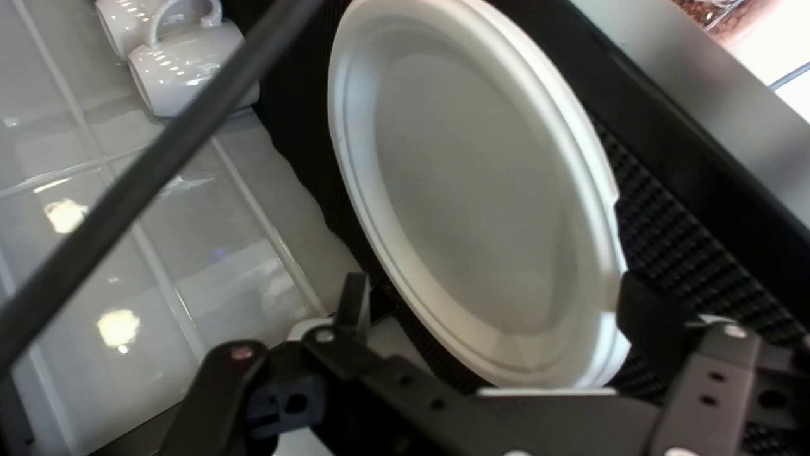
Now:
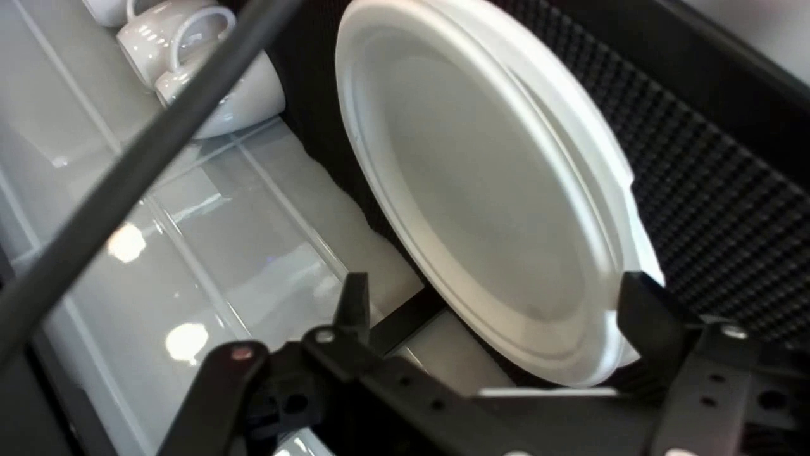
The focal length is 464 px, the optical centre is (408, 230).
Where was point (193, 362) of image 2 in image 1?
[125, 350]
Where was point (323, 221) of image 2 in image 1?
[284, 219]
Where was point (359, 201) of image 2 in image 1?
[319, 200]
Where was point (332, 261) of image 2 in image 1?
[288, 260]
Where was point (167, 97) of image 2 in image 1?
[140, 71]
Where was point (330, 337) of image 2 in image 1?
on the gripper
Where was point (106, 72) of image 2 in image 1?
[77, 38]
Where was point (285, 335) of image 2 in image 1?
[230, 330]
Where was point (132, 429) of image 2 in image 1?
[51, 413]
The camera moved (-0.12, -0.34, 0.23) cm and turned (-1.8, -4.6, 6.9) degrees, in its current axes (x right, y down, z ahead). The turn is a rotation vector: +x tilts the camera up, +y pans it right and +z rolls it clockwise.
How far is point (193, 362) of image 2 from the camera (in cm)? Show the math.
In image 1: (125, 350)
Lens distortion: small
With the camera's turn undone = (125, 350) rotated by (1.8, 4.6, -6.9) degrees = (190, 359)
Disparity in x = 190 − 193 = -3 px, too small to triangulate
Depth ≈ 40.4 cm
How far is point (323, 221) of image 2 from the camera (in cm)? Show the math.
In image 1: (284, 219)
Lens distortion: small
With the camera's turn undone = (284, 219) rotated by (1.8, 4.6, -6.9) degrees = (322, 217)
Disparity in y = 217 − 221 = -4 px, too small to triangulate
Depth ≈ 46.8 cm
